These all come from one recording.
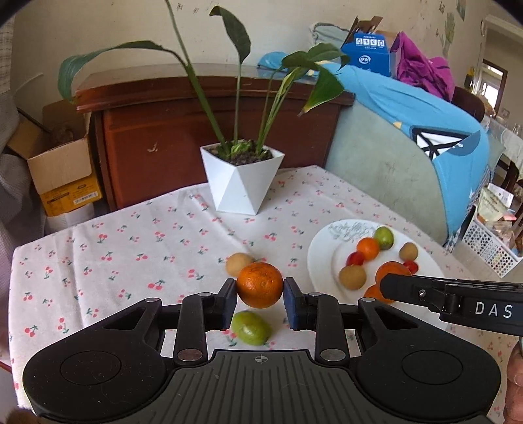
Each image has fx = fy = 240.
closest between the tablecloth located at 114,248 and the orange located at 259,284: the orange
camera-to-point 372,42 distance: 441 mm
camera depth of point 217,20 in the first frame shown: 525 mm
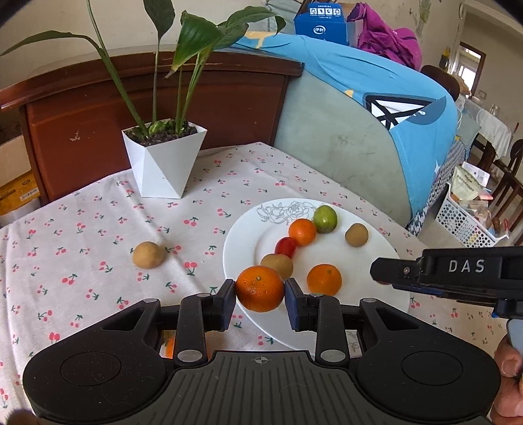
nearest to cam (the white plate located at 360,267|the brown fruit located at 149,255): the brown fruit
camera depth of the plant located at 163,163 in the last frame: 260 mm
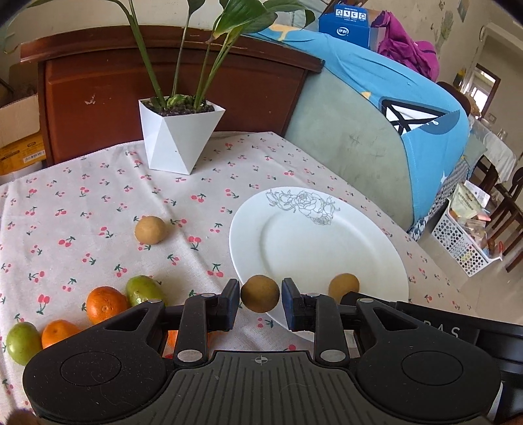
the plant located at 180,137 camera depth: 257 mm
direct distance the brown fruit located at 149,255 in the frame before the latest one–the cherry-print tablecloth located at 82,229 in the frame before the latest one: 117 mm
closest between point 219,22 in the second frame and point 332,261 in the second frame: point 332,261 in the second frame
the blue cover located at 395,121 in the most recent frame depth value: 334 mm
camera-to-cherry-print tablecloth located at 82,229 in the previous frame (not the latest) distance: 234 mm
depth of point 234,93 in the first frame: 300 mm
